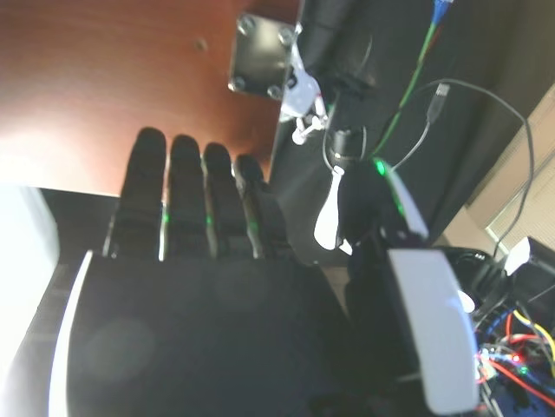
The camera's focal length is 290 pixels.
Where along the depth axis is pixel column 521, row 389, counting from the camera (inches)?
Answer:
It's 11.3 in away.
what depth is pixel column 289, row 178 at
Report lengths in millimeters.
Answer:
The depth is 922 mm.
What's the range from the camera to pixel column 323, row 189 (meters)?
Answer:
The camera is 0.969 m from pixel column 323, row 189.
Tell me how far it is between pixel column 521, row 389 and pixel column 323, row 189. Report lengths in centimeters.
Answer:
About 75.3 cm, straight-line.
